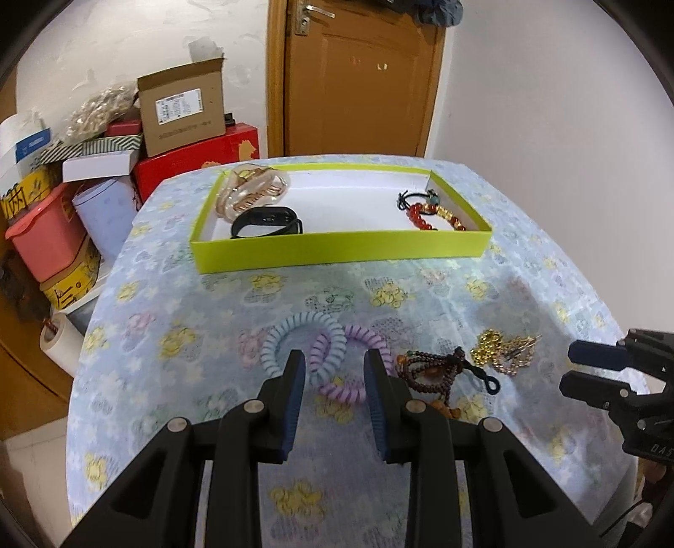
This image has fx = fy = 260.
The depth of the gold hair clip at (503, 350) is 6.4 in.
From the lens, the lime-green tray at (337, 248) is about 8.0 in away.
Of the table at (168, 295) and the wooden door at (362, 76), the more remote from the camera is the wooden door.
